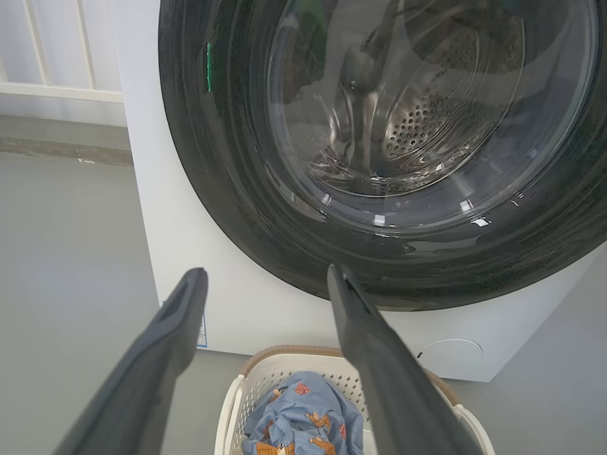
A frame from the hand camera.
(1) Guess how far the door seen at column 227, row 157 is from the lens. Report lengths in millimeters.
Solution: ~304 mm
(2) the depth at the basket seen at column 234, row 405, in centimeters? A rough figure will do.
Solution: ~36 cm
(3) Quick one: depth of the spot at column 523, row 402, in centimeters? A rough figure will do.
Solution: ~55 cm
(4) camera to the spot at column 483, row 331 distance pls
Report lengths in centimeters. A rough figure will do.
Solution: ~48 cm
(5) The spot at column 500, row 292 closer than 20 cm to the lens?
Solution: nope
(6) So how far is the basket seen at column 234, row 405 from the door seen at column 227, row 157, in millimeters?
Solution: ~279 mm
